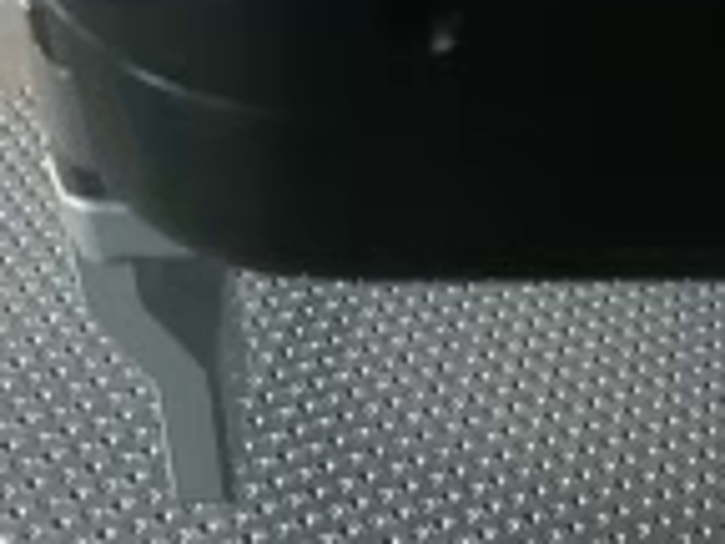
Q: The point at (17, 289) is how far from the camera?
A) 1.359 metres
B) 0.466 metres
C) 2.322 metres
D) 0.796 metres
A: D
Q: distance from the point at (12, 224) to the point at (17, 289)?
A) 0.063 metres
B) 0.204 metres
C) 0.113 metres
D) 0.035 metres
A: A
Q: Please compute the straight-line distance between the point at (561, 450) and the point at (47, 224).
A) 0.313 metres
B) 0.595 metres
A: A
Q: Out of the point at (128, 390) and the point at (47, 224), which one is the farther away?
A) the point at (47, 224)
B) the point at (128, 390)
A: A
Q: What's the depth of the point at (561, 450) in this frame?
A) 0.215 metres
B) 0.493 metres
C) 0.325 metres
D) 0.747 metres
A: D
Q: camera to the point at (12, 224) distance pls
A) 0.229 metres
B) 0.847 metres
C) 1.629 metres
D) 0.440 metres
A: B
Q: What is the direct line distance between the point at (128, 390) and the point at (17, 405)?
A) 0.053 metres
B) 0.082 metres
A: A
